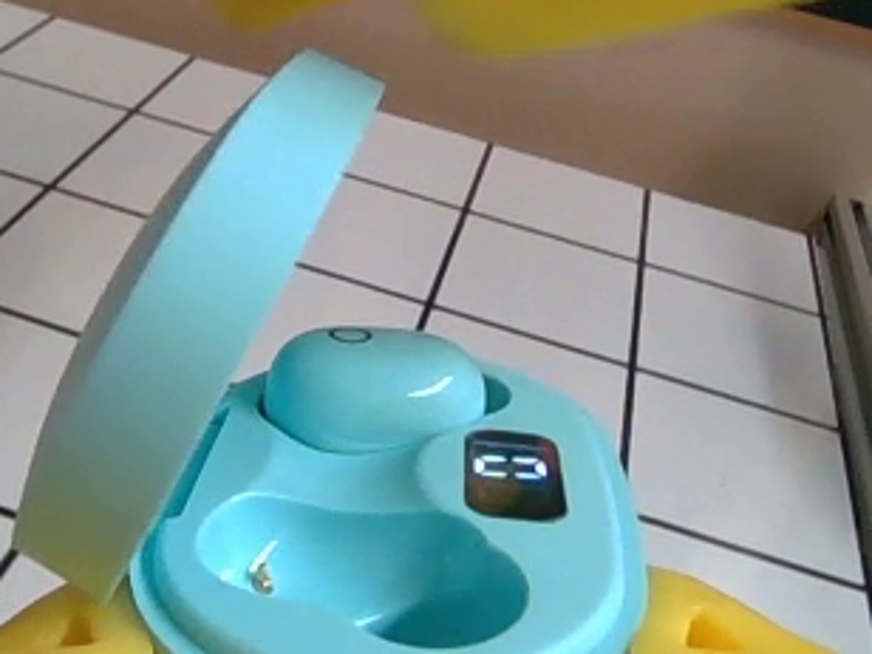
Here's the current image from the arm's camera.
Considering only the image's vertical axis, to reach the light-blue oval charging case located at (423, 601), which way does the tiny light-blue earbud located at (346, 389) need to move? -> down
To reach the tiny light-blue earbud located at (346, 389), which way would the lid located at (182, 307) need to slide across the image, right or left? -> right
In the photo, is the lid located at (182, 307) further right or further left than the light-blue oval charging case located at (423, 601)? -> left
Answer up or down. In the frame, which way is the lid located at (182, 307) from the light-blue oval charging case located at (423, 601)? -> up
